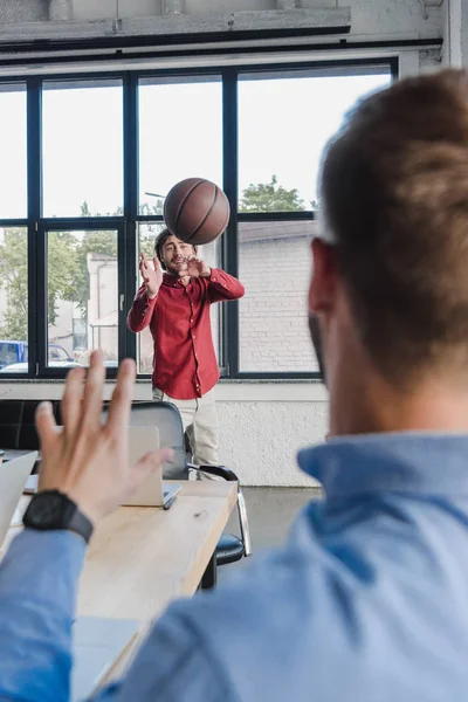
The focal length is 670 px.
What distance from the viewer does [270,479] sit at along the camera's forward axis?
4.57 meters

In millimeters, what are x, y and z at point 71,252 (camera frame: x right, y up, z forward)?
(-1162, 709, 4793)

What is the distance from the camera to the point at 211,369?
3.56m

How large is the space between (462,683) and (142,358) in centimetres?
444

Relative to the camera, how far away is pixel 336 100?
4.64 metres

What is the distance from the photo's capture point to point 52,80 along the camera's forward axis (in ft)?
15.6

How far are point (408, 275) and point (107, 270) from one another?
4.49m

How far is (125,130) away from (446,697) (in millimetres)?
4754

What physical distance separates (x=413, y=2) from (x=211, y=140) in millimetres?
1608

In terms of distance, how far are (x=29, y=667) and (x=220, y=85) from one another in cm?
463

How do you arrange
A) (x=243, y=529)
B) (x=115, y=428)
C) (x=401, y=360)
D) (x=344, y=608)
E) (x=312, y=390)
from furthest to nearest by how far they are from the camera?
(x=312, y=390) → (x=243, y=529) → (x=115, y=428) → (x=401, y=360) → (x=344, y=608)

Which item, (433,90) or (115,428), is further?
(115,428)

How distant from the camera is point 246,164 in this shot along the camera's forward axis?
15.4ft

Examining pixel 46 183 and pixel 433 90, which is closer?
pixel 433 90

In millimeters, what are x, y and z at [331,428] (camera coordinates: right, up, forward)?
(73, -58, 502)

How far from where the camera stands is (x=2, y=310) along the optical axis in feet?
16.1

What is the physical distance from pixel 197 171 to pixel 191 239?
157 cm

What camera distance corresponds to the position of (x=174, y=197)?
3275 mm

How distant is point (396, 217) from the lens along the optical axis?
0.42m

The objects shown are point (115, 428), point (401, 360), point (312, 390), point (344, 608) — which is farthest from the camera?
point (312, 390)

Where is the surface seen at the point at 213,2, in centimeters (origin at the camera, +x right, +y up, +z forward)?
(-14, 236, 454)

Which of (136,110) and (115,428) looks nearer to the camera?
(115,428)

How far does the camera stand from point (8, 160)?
4.86 metres
